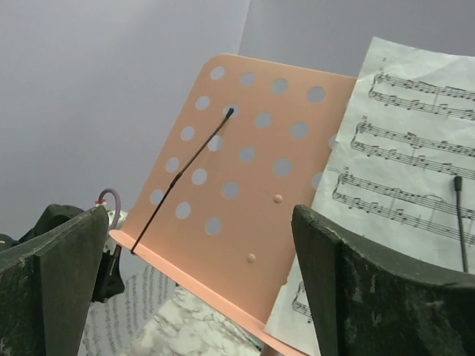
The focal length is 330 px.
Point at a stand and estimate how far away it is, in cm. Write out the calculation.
Pixel: (219, 236)
Edge pixels: (214, 308), (244, 58)
Span in pixels = sqrt((244 - 214)^2 + (308 - 58)^2) = 252 px
True span: about 28.5 cm
Distance = focal length * true span / span in pixels = 330 * 28.5 / 252 = 37.3 cm
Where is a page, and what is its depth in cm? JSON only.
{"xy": [405, 138], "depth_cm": 29.2}
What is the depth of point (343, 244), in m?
0.094
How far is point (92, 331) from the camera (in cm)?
56.2
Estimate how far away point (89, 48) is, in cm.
69.2
